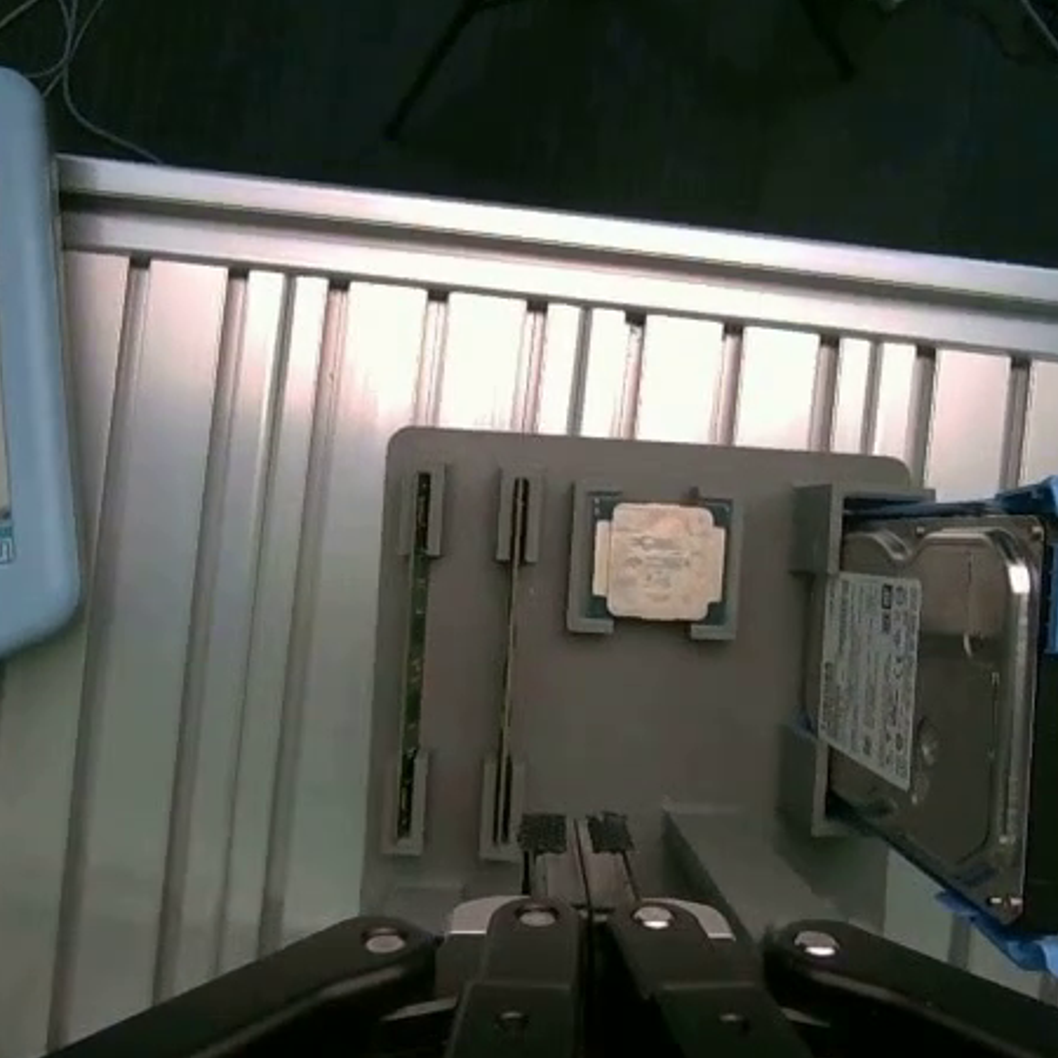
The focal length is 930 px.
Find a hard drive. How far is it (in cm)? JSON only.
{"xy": [962, 730], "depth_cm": 24.0}
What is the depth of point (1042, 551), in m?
0.218
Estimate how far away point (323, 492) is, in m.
0.369
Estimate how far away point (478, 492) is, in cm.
36.2
